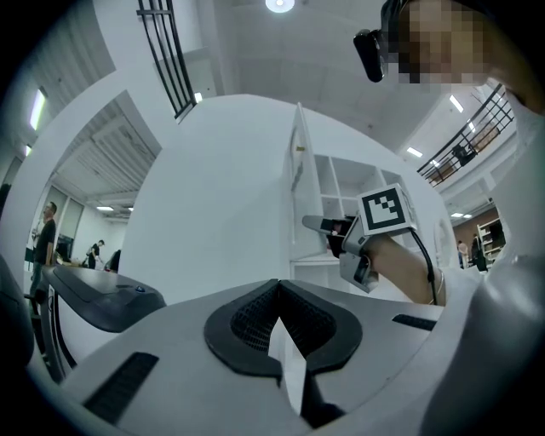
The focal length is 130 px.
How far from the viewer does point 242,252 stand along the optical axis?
739mm

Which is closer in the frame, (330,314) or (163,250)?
(330,314)

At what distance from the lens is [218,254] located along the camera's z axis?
721mm

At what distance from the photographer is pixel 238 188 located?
0.90m

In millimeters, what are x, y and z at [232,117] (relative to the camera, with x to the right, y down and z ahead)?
(-522, -1206, 1272)

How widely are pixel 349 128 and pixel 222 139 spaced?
5.298 ft

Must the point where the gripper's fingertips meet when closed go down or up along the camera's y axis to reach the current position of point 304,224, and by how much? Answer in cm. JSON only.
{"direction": "up", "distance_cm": 3.8}

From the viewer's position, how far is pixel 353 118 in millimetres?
3383

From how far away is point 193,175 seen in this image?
917mm

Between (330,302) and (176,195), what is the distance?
3.723 ft

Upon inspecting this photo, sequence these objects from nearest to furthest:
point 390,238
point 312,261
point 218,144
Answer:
1. point 390,238
2. point 312,261
3. point 218,144

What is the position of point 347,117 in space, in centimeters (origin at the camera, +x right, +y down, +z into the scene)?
(243.7, -341.9, 338.6)

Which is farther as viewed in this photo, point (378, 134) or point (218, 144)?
point (378, 134)

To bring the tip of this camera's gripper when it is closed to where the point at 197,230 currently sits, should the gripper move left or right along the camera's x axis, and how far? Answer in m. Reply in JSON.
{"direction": "left", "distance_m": 0.520}

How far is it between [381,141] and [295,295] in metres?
5.86

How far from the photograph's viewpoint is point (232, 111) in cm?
134.0

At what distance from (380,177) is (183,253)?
1.42 meters

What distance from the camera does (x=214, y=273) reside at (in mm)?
677

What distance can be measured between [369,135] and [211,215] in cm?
563.3

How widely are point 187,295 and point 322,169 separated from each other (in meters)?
1.20

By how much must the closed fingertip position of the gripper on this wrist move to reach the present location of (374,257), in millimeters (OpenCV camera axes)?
(147, 10, 58)

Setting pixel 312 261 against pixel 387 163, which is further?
pixel 387 163

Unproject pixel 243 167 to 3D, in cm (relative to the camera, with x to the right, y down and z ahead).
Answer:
(-25.8, -39.8, 97.0)

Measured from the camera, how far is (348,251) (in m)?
0.18

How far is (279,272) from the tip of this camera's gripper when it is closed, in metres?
0.67

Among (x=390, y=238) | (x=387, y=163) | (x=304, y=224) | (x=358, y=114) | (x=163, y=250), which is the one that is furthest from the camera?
(x=358, y=114)

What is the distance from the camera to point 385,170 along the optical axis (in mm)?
769
